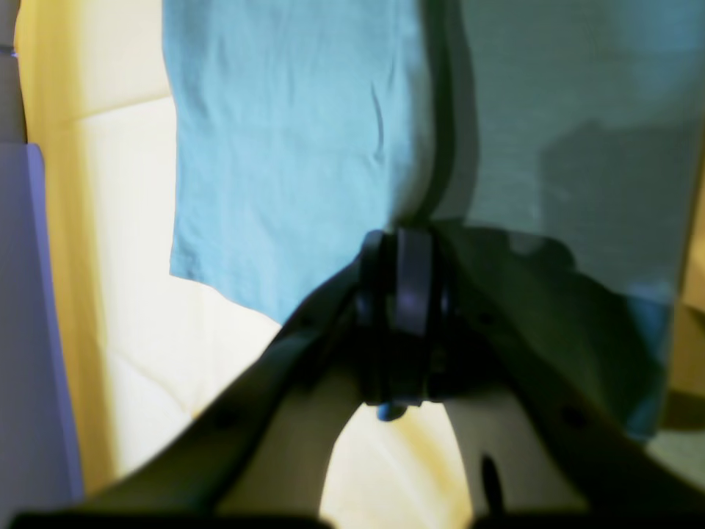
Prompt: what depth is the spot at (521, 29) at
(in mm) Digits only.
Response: 127

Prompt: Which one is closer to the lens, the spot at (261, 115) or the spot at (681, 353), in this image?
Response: spot at (681, 353)

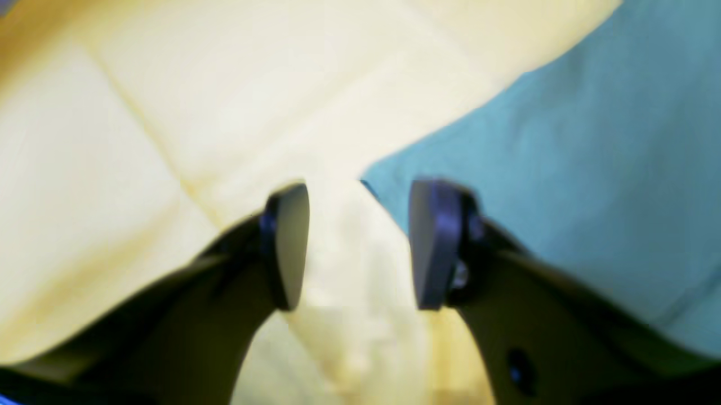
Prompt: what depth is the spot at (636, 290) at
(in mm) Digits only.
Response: 202

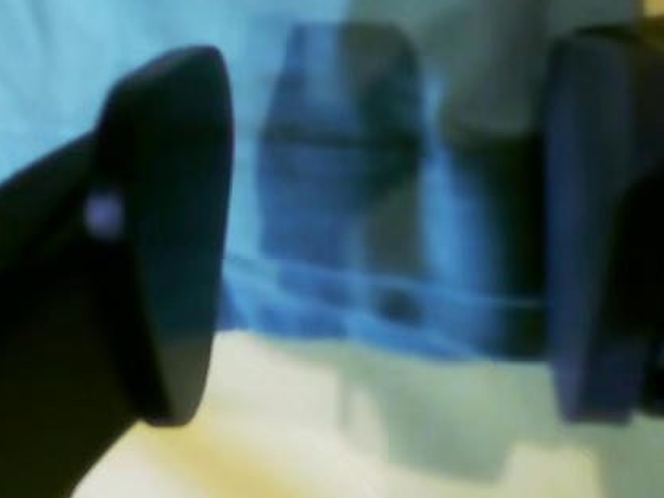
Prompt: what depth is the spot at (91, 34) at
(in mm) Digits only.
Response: 155

